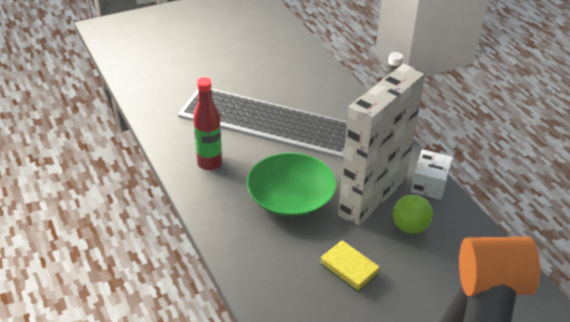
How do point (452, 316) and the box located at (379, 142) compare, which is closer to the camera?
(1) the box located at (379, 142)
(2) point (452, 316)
2
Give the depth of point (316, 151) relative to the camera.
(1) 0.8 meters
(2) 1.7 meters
2
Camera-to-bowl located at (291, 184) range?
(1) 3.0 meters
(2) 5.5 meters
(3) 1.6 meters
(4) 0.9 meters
3
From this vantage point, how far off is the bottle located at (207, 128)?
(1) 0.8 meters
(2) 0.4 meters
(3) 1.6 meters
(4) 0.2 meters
3
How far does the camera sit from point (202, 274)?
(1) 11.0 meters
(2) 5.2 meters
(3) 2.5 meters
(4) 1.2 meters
3
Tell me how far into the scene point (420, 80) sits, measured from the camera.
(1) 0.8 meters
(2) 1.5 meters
2
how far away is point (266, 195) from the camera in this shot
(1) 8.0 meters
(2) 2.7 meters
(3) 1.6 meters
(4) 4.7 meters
3
